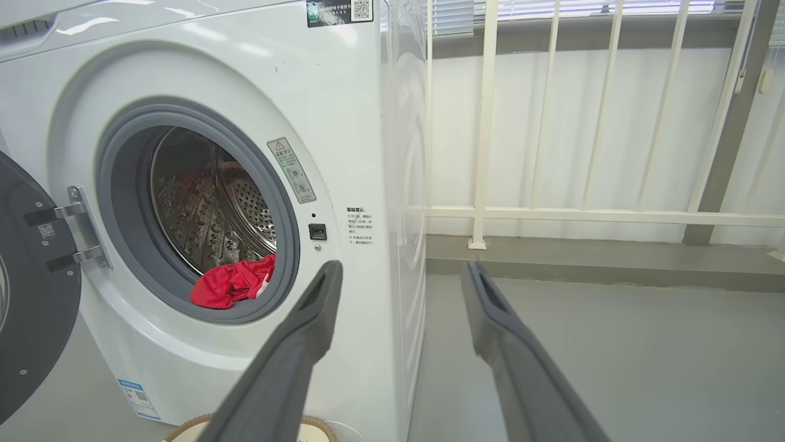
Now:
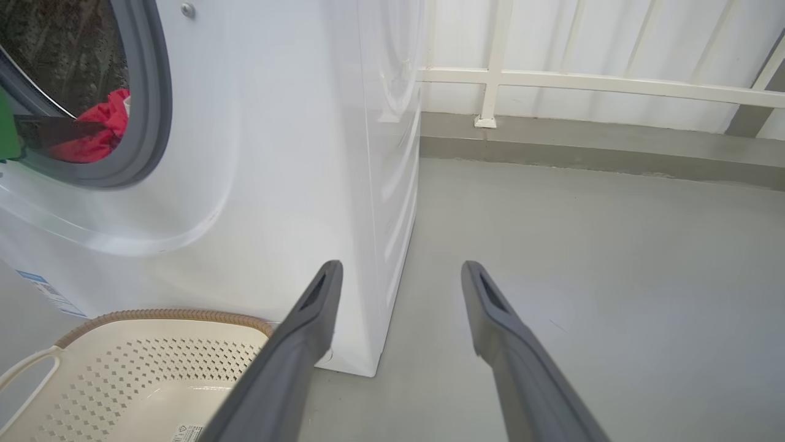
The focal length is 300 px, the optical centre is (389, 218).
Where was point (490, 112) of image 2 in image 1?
[479, 237]
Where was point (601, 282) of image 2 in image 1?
[582, 385]
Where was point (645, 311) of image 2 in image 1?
[620, 409]
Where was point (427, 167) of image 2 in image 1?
[431, 283]
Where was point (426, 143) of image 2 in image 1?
[430, 263]
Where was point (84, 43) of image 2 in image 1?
[197, 213]
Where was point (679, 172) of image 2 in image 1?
[645, 281]
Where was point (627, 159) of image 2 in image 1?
[598, 272]
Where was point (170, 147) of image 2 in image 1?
[285, 302]
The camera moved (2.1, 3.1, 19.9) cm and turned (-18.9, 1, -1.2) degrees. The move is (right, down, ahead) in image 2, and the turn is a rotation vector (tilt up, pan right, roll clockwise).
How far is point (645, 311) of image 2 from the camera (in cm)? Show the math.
In image 1: (620, 409)
Lens distortion: too large to triangulate
Estimated depth ≈ 48.7 cm
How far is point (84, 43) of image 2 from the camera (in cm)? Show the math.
In image 1: (197, 213)
Lens distortion: too large to triangulate
Estimated depth ≈ 43.3 cm
